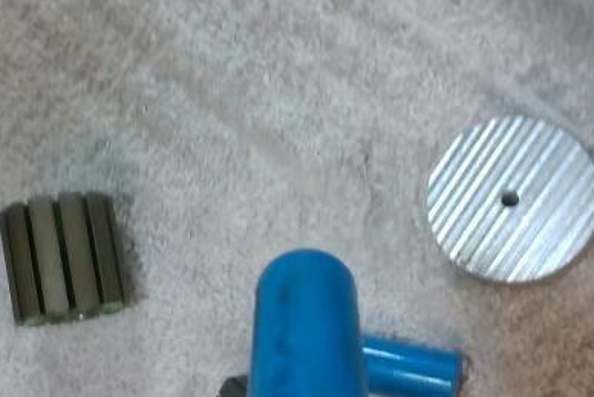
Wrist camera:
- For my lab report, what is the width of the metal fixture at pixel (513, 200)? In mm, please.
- 47 mm
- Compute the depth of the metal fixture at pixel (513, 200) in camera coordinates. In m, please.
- 0.273 m
